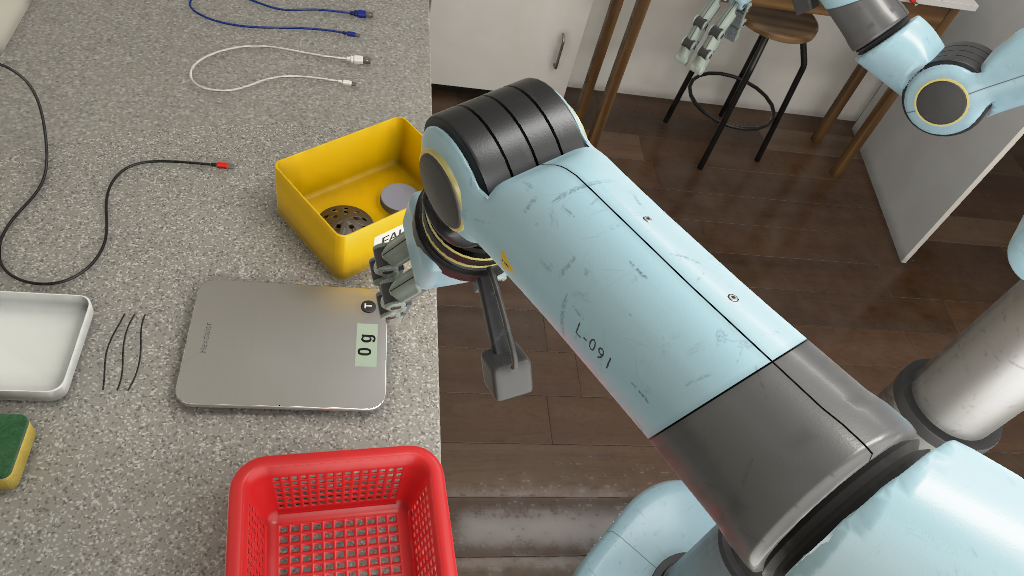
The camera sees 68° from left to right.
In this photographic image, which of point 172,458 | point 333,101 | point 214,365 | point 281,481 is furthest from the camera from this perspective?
point 333,101

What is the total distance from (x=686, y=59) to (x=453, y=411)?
112.8 cm

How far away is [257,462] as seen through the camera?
2.297 ft

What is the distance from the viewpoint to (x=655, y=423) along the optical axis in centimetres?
27.2

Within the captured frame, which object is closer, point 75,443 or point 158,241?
point 75,443

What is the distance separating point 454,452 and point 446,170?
156.4cm

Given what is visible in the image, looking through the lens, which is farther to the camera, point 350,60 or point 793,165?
point 793,165

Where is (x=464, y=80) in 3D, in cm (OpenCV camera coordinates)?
(-16.6, -72.5, 263.1)

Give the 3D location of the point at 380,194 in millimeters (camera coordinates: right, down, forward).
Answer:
(-181, -129, 1036)

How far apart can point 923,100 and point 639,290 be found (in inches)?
31.46

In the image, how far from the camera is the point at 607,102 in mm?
2448

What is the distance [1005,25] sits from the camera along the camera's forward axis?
231.2cm

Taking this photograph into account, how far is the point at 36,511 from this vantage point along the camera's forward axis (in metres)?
0.707

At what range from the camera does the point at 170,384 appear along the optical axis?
2.669 ft

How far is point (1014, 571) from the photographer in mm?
204

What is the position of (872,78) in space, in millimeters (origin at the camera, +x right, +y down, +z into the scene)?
(1424, -828, 2976)

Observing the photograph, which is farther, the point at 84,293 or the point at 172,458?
the point at 84,293

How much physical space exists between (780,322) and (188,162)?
934 mm

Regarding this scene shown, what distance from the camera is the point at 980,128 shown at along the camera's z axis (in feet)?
7.682

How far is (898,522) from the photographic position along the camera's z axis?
0.214 meters

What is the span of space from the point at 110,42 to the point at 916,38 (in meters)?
1.120

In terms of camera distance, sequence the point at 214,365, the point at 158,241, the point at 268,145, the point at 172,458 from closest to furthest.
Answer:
the point at 172,458, the point at 214,365, the point at 158,241, the point at 268,145

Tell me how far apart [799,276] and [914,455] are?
2.390m
